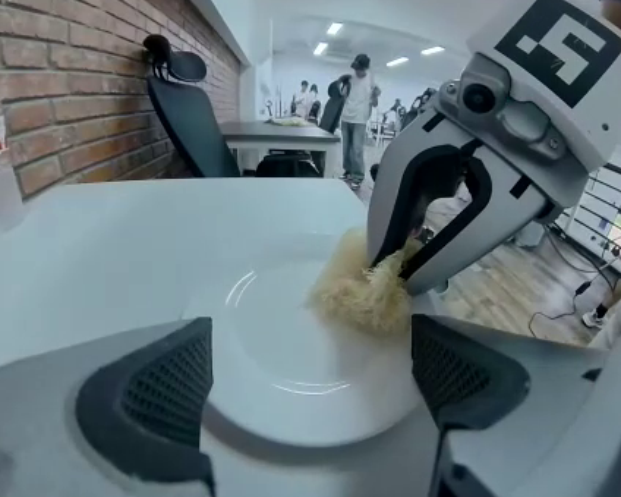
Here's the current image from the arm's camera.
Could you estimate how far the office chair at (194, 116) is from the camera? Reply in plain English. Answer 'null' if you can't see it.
The estimated depth of the office chair at (194, 116) from the camera is 65.7 cm.
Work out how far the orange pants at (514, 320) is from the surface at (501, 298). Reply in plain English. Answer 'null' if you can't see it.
null
